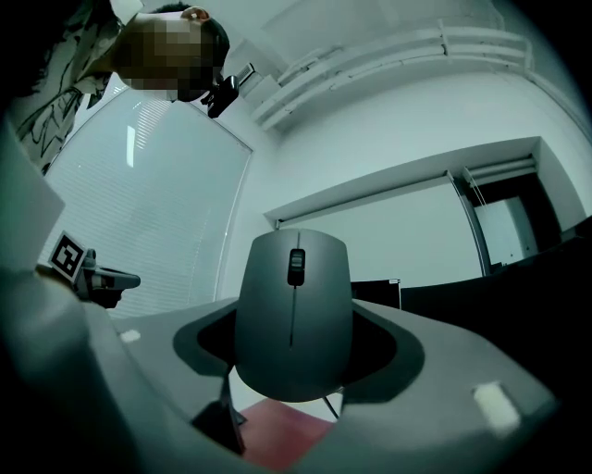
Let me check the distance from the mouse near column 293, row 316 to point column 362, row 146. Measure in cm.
That's roughly 100.7 centimeters.
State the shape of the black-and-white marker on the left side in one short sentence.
The marker is square.
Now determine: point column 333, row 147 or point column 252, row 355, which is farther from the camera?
point column 333, row 147
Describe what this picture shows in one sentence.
A fisheye view from a gripper shows a gray computer mouse held between its jaws in a white-walled room, with a person whose face is blurred at the upper left.
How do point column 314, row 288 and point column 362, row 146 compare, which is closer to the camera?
Point column 314, row 288.
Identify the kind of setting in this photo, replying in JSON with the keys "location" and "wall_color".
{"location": "indoor room", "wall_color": "white"}
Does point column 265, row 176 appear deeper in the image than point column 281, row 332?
yes
